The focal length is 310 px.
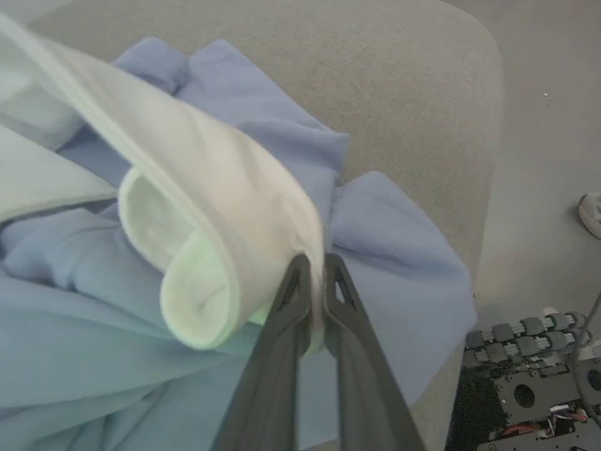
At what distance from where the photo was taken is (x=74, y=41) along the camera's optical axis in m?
0.286

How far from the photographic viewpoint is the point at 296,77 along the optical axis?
254 millimetres

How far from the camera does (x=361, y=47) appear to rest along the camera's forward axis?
28.4 cm

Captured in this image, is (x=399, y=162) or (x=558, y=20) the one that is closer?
(x=399, y=162)

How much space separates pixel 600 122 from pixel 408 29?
92.6 centimetres

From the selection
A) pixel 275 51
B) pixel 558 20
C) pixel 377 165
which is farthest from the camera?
pixel 558 20

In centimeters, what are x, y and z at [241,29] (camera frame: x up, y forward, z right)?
(18.9, 29.4, -5.7)

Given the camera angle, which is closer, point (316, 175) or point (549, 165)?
point (316, 175)

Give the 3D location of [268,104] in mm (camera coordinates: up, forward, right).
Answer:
(86, 219, -23)

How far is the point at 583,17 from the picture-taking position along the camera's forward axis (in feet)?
3.576

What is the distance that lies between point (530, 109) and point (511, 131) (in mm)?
137

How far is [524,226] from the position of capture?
0.644 m

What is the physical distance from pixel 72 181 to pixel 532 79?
1190mm

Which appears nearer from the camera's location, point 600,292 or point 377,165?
point 377,165

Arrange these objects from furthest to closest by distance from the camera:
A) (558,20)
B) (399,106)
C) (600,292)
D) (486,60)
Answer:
(558,20) > (600,292) > (486,60) > (399,106)

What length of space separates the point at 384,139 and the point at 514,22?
130.3 centimetres

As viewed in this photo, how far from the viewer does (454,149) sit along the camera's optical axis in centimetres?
22.8

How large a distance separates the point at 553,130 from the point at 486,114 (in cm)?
76.7

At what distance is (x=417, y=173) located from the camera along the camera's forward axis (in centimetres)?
21.1

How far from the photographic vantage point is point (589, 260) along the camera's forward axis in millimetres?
609

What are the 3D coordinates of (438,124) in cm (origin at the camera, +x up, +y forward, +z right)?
(8.1, 23.8, 11.1)

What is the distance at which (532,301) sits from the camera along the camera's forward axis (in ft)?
1.869

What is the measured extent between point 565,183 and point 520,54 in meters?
0.539
